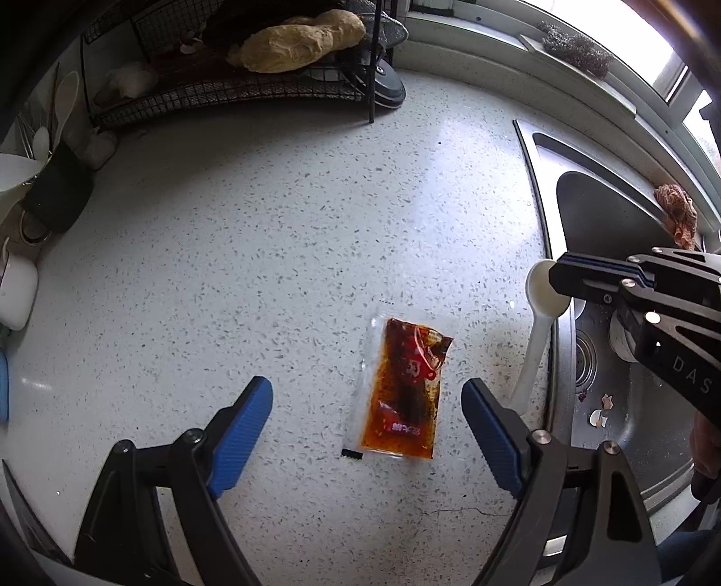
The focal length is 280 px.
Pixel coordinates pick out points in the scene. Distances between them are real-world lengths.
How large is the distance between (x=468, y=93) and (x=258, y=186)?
0.263 m

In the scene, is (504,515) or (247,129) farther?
(247,129)

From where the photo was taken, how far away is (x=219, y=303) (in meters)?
0.148

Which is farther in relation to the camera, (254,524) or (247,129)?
(247,129)

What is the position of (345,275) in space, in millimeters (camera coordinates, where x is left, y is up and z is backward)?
(11, 15, -156)

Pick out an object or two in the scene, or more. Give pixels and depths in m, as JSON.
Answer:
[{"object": "speckled desk", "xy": [271, 235], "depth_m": 0.163}, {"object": "sauce sachet", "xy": [406, 390], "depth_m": 0.130}]

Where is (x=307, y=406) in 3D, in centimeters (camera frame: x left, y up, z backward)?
(3.0, -5.4, -13.3)

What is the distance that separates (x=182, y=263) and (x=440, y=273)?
169mm

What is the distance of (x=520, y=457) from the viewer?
0.061m

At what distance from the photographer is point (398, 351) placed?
138 mm

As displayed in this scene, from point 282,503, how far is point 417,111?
32.2cm

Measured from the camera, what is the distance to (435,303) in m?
0.153

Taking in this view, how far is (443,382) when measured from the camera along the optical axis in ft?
0.457

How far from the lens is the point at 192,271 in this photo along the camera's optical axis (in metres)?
0.154

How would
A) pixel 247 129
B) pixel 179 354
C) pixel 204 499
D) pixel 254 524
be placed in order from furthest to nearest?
pixel 247 129 → pixel 179 354 → pixel 254 524 → pixel 204 499

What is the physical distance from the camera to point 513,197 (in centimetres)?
18.4

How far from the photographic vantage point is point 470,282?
0.158m

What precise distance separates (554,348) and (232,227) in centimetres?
22.6
